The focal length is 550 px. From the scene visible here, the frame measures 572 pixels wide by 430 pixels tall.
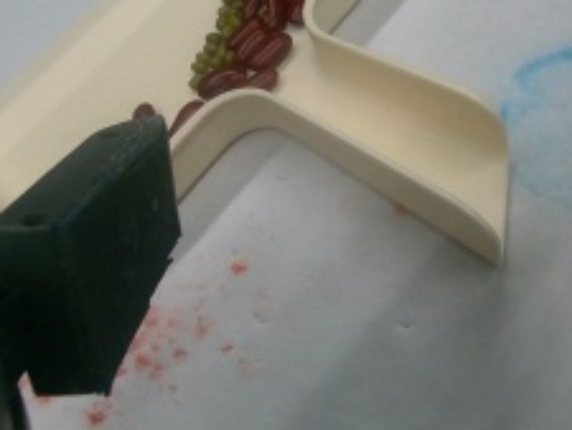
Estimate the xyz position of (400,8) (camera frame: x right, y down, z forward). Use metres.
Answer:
(0.037, -0.066, 0.171)

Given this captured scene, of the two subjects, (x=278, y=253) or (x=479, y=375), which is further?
(x=278, y=253)

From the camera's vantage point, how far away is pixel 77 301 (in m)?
0.075

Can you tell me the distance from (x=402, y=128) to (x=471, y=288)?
0.164 feet

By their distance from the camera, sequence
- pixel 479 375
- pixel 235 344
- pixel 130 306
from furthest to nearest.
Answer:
pixel 235 344 > pixel 479 375 > pixel 130 306

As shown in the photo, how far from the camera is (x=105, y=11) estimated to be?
22.1cm

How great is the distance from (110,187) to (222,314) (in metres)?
0.073

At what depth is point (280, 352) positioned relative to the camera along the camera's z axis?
0.456ft

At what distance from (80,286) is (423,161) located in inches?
3.85

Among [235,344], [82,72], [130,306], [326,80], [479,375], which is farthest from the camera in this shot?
[82,72]

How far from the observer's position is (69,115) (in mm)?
203

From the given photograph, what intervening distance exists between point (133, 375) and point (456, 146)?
0.104 meters

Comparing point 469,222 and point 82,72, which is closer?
point 469,222

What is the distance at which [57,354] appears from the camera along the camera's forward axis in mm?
78

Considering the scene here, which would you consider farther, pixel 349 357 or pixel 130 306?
pixel 349 357

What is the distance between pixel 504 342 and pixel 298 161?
0.245 feet

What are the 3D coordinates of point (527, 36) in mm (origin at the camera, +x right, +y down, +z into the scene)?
(70, -51, 150)

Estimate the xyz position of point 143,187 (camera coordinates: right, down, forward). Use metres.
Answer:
(-0.023, -0.005, 0.093)

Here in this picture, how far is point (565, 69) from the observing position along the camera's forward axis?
0.142m

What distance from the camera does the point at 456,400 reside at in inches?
4.70

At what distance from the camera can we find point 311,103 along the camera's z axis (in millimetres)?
168

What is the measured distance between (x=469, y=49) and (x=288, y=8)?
0.063 meters

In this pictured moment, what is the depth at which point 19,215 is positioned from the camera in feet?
0.250
